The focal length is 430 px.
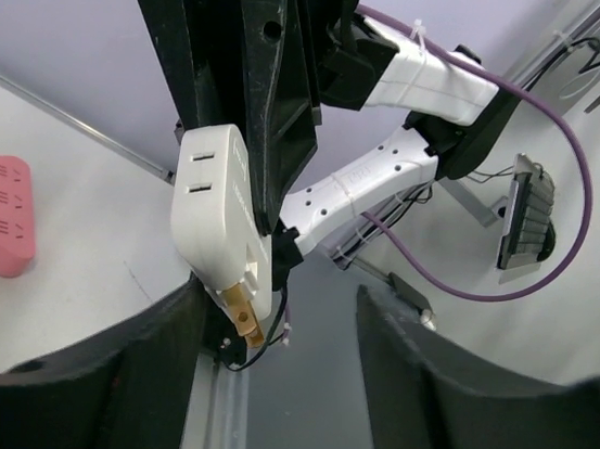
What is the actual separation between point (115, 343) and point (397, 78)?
13.03 inches

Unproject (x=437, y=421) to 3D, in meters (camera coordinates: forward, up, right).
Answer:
(0.062, -0.029, 0.021)

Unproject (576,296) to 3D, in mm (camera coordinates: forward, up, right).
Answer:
(1160, -200, 764)

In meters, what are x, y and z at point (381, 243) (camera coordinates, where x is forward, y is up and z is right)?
(0.985, -0.045, 0.188)

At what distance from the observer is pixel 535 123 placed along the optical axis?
2.767 feet

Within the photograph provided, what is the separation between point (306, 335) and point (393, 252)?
430 millimetres

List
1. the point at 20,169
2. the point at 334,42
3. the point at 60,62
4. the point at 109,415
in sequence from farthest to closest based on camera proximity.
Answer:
the point at 60,62 > the point at 20,169 > the point at 334,42 > the point at 109,415

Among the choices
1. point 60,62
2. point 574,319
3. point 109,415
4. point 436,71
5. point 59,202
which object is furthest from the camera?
point 574,319

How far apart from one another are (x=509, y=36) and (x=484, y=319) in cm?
75.9

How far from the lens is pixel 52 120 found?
61.6 centimetres

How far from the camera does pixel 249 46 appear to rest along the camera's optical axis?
169 millimetres

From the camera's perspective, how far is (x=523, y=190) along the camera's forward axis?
61.3 cm

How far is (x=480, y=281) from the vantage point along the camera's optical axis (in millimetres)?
1099

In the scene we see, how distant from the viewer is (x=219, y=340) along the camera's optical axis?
50.5cm

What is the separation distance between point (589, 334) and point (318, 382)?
3.555 feet

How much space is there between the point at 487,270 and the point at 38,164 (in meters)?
1.00

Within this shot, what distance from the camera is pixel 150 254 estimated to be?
55.2 cm

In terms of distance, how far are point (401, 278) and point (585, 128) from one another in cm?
49.9

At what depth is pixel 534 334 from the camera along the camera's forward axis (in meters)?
1.23

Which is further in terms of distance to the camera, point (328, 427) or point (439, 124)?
point (328, 427)

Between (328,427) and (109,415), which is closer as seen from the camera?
(109,415)

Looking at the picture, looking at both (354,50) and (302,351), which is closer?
(354,50)

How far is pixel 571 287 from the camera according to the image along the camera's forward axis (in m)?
1.14
